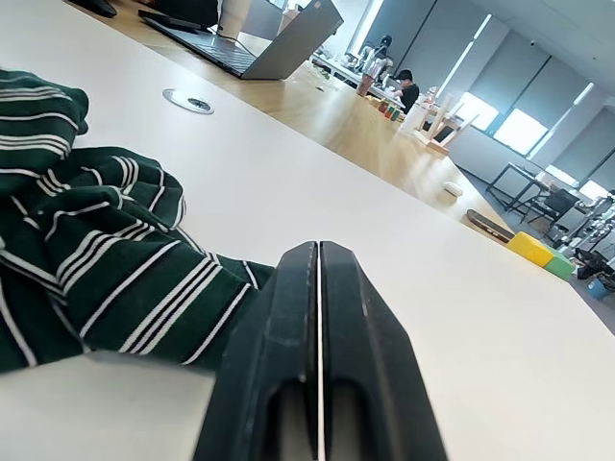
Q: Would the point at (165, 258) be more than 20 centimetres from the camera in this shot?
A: no
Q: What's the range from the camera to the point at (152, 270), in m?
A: 0.125 metres
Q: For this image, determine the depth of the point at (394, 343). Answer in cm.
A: 6.1 centimetres
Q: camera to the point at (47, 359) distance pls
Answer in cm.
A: 10.8 centimetres
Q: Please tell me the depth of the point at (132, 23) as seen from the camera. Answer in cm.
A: 55.2 centimetres
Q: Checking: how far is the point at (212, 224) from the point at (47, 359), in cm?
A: 12.3 centimetres
